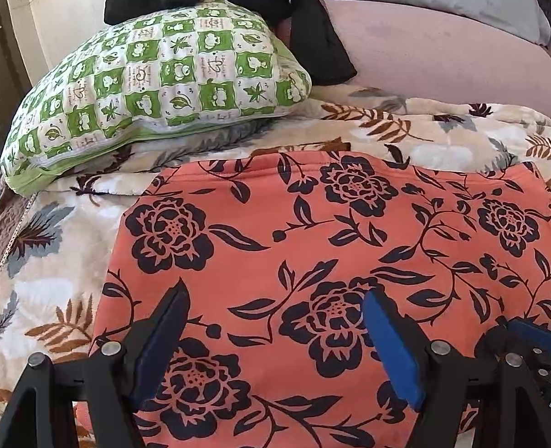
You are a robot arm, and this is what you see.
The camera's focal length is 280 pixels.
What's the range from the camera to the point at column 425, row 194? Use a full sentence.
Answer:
The camera's distance to the point at column 425, row 194 comes out to 258 mm.
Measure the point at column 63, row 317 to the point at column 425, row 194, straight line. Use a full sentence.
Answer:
The 3D distance between the point at column 63, row 317 and the point at column 425, row 194 comes to 387 mm.
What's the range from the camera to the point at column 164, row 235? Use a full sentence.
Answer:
From the look of it, the point at column 164, row 235 is 213 mm from the camera.
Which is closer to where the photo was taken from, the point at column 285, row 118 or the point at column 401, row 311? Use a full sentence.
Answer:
Checking the point at column 285, row 118 against the point at column 401, row 311, the one with less depth is the point at column 401, row 311.
